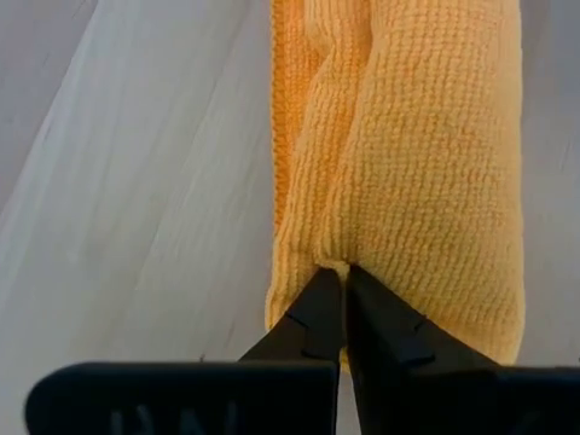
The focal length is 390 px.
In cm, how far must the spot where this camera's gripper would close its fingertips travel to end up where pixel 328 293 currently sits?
2.5

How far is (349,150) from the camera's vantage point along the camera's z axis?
0.332 ft

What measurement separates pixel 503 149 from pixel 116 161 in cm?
11.2

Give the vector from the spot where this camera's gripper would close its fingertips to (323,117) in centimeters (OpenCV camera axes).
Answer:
(-0.6, -4.8, 0.0)

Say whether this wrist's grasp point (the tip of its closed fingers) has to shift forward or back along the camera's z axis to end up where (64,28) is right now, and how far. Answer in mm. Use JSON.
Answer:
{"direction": "forward", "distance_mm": 24}

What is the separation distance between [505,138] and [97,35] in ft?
0.426

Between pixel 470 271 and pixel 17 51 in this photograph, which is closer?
pixel 470 271

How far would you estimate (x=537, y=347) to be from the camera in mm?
111

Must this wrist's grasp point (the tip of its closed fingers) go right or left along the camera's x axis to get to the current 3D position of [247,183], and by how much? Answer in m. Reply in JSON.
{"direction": "left", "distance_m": 0.028}

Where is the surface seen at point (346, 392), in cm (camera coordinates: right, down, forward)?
(1.6, 5.1, 11.3)

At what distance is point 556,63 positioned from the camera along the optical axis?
0.123 metres

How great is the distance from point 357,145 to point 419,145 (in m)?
0.016

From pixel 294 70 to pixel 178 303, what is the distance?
0.262 ft

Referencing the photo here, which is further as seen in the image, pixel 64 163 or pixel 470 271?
pixel 64 163

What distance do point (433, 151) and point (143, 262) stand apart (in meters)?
0.089

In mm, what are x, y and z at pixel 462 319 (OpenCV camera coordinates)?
(44, 26, 98)

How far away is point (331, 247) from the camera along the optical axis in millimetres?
103

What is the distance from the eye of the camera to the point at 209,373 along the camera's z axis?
35 millimetres

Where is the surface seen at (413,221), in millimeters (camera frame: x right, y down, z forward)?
(31, 1, 96)

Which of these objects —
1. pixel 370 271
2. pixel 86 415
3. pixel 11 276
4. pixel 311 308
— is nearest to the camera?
pixel 86 415

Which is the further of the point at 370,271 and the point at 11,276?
the point at 11,276

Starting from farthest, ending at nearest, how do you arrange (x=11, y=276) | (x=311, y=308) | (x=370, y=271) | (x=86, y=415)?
(x=11, y=276), (x=370, y=271), (x=311, y=308), (x=86, y=415)

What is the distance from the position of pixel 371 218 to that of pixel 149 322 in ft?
0.238

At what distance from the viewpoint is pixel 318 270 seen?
4.13 inches

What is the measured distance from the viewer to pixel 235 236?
4.75 inches

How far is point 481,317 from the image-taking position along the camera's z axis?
98mm

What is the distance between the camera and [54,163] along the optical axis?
127 millimetres
